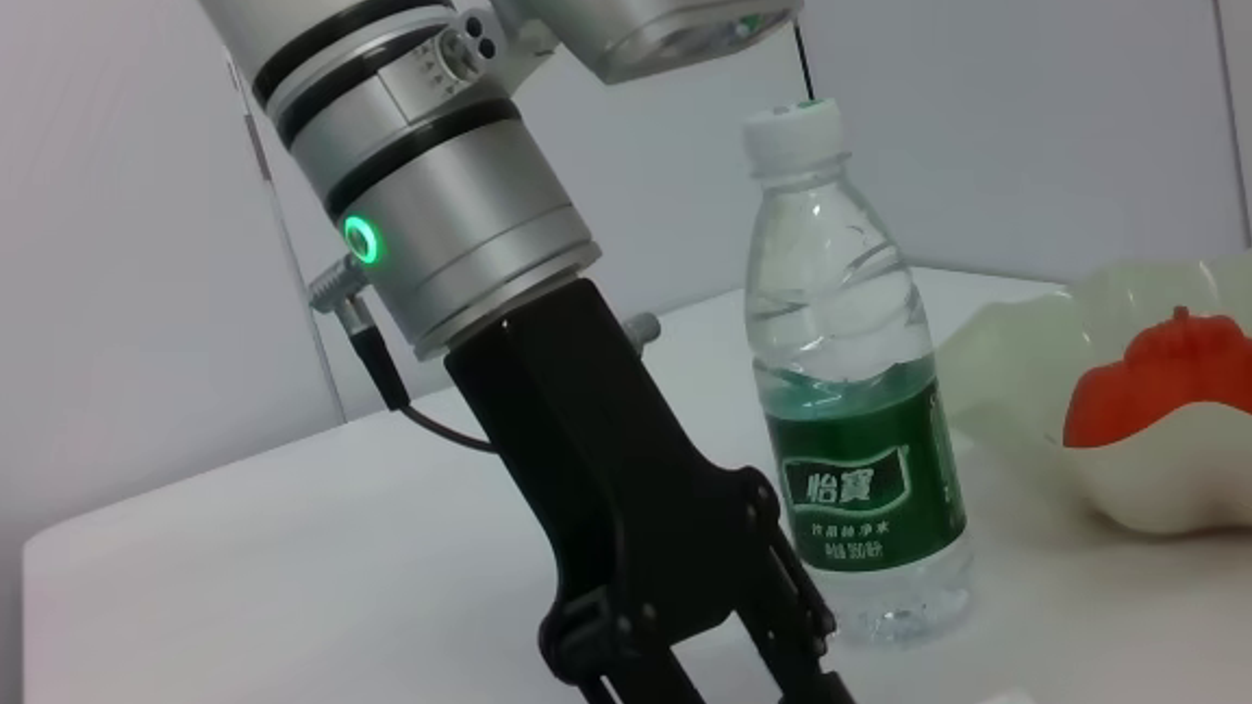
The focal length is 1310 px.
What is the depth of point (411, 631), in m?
0.539
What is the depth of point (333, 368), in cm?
89.5
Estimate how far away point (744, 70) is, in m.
0.983
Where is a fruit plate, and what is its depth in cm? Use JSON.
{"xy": [1022, 366], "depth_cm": 56.1}
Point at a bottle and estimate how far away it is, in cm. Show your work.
Location: (848, 431)
Endpoints: (793, 109), (899, 641)
Apparent size = sqrt((899 - 793)^2 + (641 - 109)^2) = 542 px
Physical size: about 17.6 cm
Depth = focal length * physical size / apparent size = 1310 * 17.6 / 542 = 42.5 cm
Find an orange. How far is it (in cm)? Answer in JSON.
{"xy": [1194, 379], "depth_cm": 45.1}
